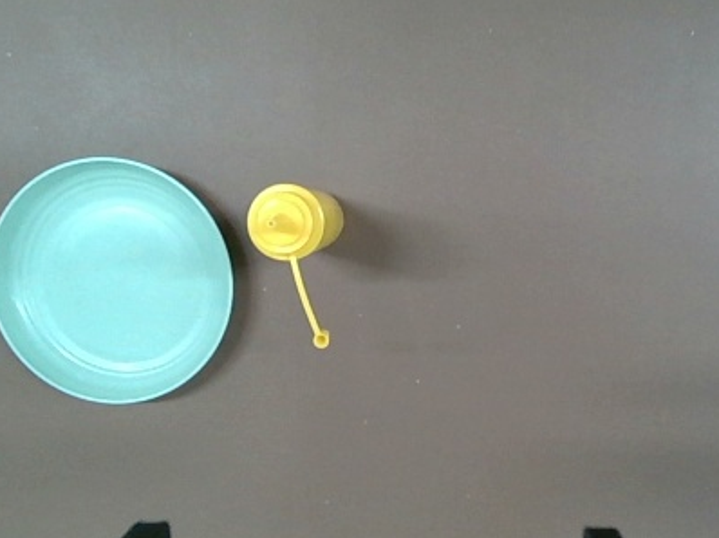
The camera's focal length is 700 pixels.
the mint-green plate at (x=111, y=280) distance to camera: 24 inches.
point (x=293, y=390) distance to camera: 23 inches.
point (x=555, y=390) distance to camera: 22 inches.
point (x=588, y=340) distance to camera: 22 inches.
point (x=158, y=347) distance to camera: 23 inches.
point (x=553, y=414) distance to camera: 22 inches.
